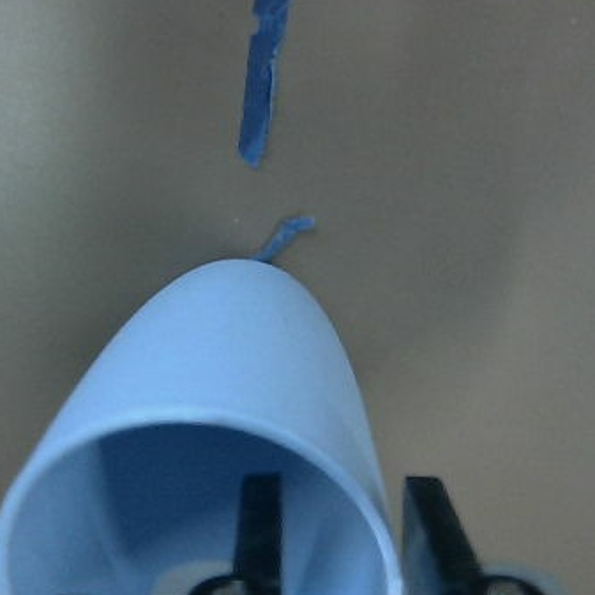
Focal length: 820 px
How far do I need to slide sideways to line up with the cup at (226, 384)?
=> I'd say 0.022 metres left.
